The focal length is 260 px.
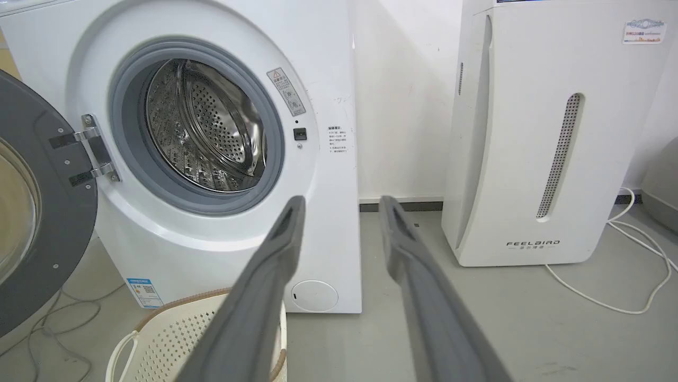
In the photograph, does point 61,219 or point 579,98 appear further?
point 579,98

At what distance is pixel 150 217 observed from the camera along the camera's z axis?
1.888ft

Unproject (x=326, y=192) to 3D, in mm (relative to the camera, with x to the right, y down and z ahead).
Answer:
(-22, 8, 493)

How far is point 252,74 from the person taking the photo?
0.43 metres

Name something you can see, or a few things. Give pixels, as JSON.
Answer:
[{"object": "door", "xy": [36, 213]}, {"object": "white cable", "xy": [641, 311]}]

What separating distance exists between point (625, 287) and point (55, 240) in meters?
1.30

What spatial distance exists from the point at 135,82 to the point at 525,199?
2.882 feet

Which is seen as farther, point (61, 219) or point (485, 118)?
point (485, 118)

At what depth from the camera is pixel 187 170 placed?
775mm

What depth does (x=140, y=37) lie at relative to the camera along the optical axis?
0.42 m

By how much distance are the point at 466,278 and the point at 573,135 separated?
0.45 meters

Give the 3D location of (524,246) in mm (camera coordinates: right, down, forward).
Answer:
(516, 162, 713)

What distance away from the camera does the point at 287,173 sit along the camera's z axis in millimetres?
503

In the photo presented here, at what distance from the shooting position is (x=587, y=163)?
1.926 feet

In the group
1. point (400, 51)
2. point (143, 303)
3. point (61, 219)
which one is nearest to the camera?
point (61, 219)

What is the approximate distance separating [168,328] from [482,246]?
805 mm

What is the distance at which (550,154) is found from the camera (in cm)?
57.7

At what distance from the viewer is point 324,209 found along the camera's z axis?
51.1 centimetres
